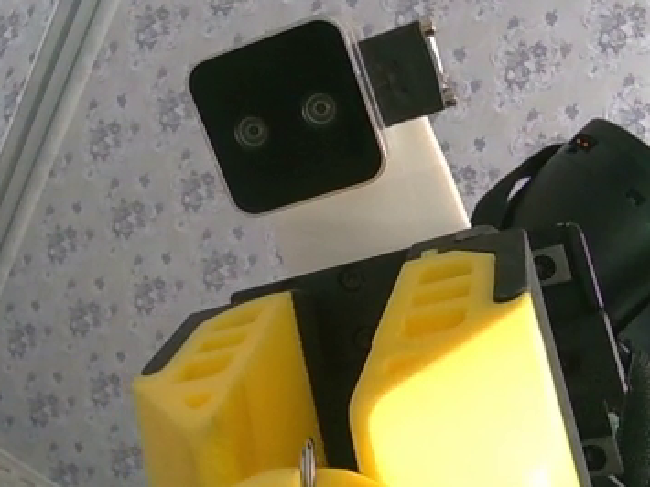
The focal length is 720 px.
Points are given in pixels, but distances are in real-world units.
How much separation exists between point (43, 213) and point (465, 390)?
768 millimetres

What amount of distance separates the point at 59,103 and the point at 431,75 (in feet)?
2.158

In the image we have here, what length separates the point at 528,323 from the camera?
0.112m

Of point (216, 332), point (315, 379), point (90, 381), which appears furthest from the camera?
point (90, 381)

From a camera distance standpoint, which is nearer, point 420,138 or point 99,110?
point 420,138

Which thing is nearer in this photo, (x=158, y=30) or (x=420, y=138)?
(x=420, y=138)

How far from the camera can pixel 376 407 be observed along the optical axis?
9.7cm

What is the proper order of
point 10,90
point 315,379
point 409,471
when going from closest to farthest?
point 409,471 → point 315,379 → point 10,90

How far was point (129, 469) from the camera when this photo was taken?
2.726 feet

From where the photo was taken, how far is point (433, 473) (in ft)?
0.324

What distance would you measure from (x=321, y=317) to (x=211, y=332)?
36 mm

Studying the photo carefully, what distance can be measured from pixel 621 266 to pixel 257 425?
153mm

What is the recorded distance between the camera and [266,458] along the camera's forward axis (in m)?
0.125

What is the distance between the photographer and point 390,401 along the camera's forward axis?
0.098 meters

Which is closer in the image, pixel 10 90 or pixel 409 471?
pixel 409 471

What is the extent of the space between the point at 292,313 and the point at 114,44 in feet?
2.157

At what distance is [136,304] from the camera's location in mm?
791

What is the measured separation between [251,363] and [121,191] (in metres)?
0.678

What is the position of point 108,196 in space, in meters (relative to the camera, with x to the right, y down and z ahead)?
(-0.236, -0.051, 0.774)

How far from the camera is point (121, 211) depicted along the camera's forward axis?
77.4 centimetres

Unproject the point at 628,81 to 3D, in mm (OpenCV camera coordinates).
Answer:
(274, -147, 658)

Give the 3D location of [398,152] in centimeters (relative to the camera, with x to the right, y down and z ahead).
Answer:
(1.9, -2.4, 18.8)

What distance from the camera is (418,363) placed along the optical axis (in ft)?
0.339
